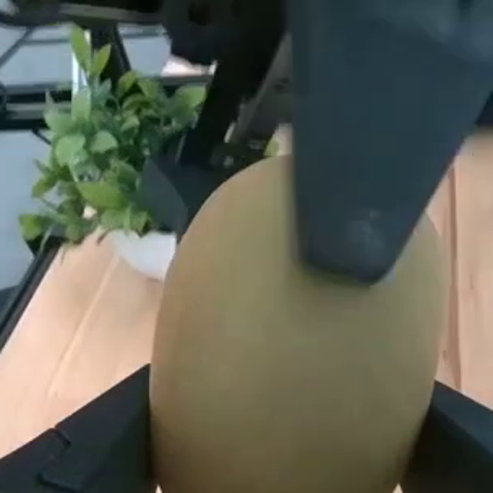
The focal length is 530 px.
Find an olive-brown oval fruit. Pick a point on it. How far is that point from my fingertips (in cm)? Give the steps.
Where the fingertips would meet: at (286, 385), depth ≈ 10.9 cm
Olive-brown oval fruit: at (295, 351), depth ≈ 7.4 cm
Ahead = object depth - fingertip depth = 7.4 - 10.9 = -3.5 cm
Right of the fingertips ≈ -0.2 cm
Down from the fingertips ≈ -1.1 cm
Straight-line distance = √(ahead² + right² + down²) = √((-3.5)² + (-0.2)² + (-1.1)²) = 3.7 cm
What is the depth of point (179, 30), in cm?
14.9
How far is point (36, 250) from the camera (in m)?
0.482
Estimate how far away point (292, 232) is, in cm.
7.5
